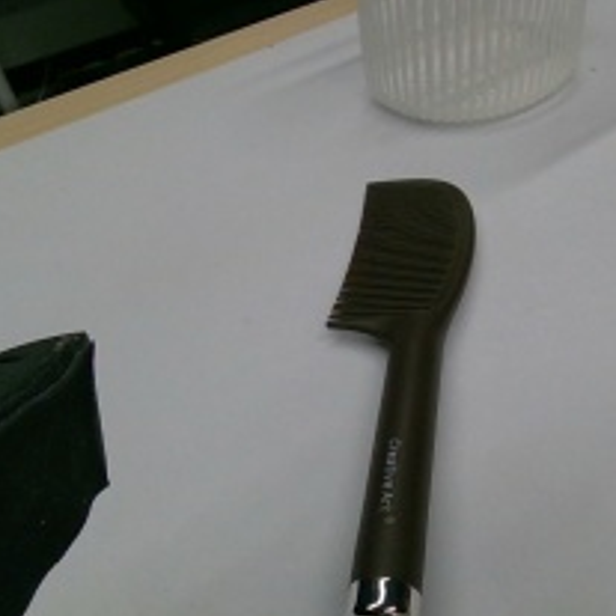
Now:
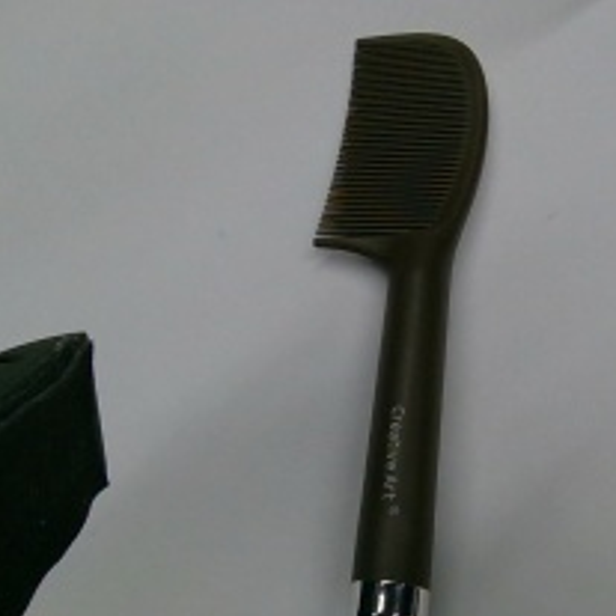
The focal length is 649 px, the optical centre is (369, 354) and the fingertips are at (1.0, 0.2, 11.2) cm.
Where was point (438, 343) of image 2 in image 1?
[432, 394]
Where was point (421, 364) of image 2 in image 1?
[416, 408]
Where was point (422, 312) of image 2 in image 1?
[418, 369]
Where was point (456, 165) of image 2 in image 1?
[448, 265]
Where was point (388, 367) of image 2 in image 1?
[387, 412]
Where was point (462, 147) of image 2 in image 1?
[454, 252]
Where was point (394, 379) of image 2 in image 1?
[392, 418]
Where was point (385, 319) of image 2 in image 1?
[385, 381]
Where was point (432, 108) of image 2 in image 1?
[428, 227]
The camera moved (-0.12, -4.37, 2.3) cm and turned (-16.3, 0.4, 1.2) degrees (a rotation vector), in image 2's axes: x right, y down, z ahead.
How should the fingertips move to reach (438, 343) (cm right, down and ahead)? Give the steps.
Match in image 1: (432, 394)
Lens distortion: small
With the camera's turn undone = (432, 394) rotated by (16.3, -0.4, -1.2) degrees = (428, 206)
Parallax in y = 206 - 343 = -137 px
Pixels from centre = 206 - 354 = -148 px
Depth = (focal length · move down - pixels from centre · move ahead) / parallax = (649 · (-4.37) - (-148) · 2.3) / (-137) = (-2836.13 - (-340.4)) / (-137) = -2495.73 / (-137) = 18.2 cm
Right of the camera = (x - centre x) · depth / focal length = (438 - 369) · 18.2 / 649 = 1.9 cm
Down from the camera = (y - centre y) · depth / focal length = (343 - 354) · 18.2 / 649 = -0.3 cm
Offset = (right, down, depth) - fingertips = (1.9, -0.3, 18.2) - (1.0, 0.2, 11.2) = (0.9, -0.5, 7.0) cm
Would the fingertips close on that exact spot? no
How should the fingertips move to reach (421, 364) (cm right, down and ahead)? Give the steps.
Match in image 1: (416, 408)
Lens distortion: small
With the camera's turn undone = (416, 408) rotated by (16.3, -0.4, -1.2) degrees = (411, 220)
Parallax in y = 220 - 364 = -144 px
Pixels from centre = 220 - 354 = -134 px
Depth = (focal length · move down - pixels from centre · move ahead) / parallax = (649 · (-4.37) - (-134) · 2.3) / (-144) = (-2836.13 - (-308.2)) / (-144) = -2527.93 / (-144) = 17.6 cm
Right of the camera = (x - centre x) · depth / focal length = (421 - 369) · 17.6 / 649 = 1.4 cm
Down from the camera = (y - centre y) · depth / focal length = (364 - 354) · 17.6 / 649 = 0.3 cm
Offset = (right, down, depth) - fingertips = (1.4, 0.3, 17.6) - (1.0, 0.2, 11.2) = (0.4, 0.1, 6.4) cm
Would the fingertips close on that exact spot? no
